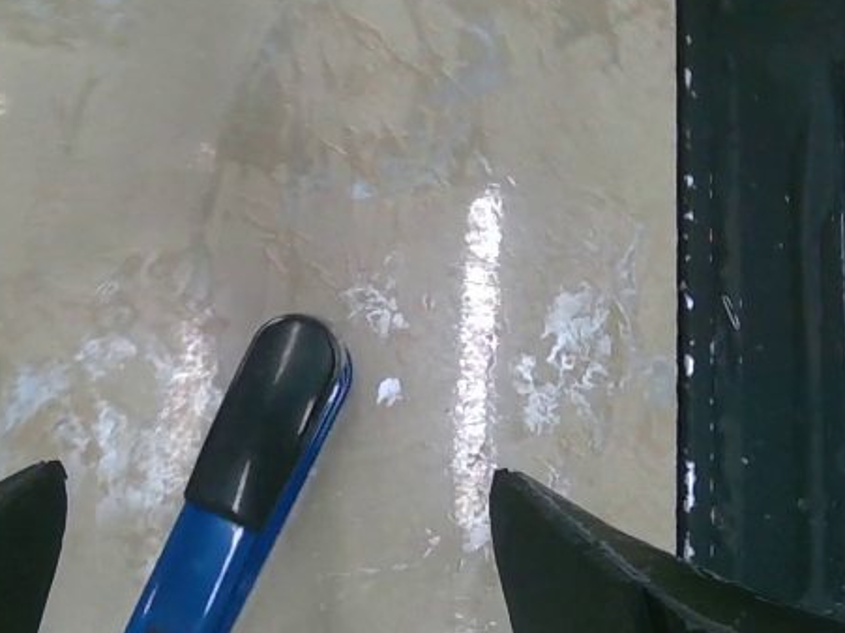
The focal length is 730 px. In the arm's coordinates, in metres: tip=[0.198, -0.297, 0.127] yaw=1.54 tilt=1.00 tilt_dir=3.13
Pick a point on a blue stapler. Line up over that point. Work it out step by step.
Blue stapler: pixel (291, 386)
Going straight down, the gripper lands at: (295, 489)
Error right in the picture ≈ -0.001 m
Error up in the picture ≈ 0.029 m
Picture right, in the arm's axes = (cos(yaw), sin(yaw)) = (cos(1.54), sin(1.54)) = (0.031, 1.000)
Picture up, in the arm's axes = (-sin(yaw), cos(yaw)) = (-1.000, 0.031)
Move = error right × picture right + error up × picture up = -0.001 × (0.031, 1.000) + 0.029 × (-1.000, 0.031) = (-0.029, 0.000) m
Goal = tip + move = (0.198, -0.297) + (-0.029, 0.000) = (0.169, -0.297) m
Length of the move = √((-0.029)² + 0.000²) = 0.029 m
Lined up before the move (within 0.02 m)? 0.029 ≥ 0.02, so no
